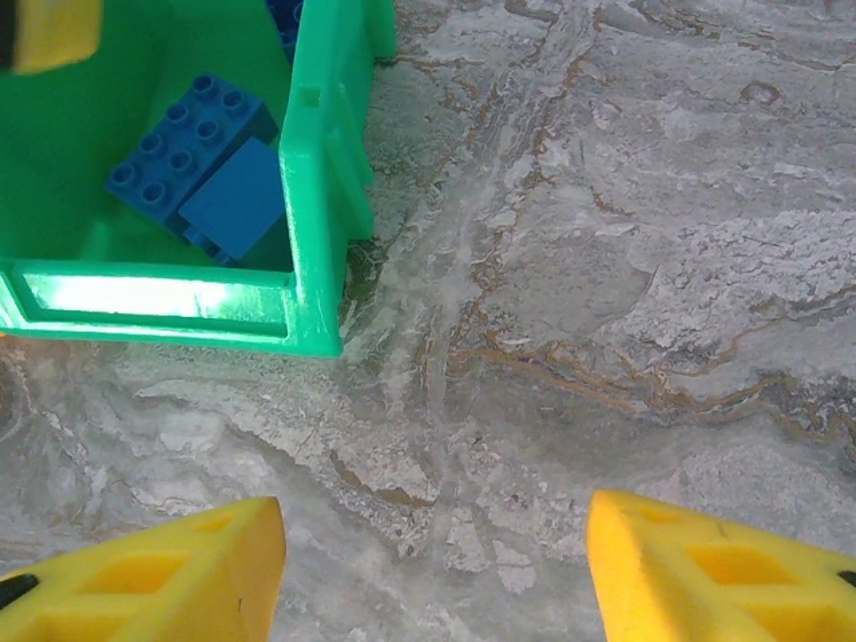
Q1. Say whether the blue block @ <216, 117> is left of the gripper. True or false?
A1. True.

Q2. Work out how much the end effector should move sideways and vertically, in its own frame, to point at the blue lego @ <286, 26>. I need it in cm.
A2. 6.2 cm left, 9.2 cm up.

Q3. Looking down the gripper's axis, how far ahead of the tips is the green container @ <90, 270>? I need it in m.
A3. 0.085 m.

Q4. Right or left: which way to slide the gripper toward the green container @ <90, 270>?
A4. Left.

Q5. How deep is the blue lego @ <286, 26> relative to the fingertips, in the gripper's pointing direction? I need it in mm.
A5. 186 mm.

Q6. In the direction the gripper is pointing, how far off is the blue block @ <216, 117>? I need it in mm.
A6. 153 mm.

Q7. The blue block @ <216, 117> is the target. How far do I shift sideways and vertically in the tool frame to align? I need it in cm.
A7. 8.6 cm left, 5.7 cm up.

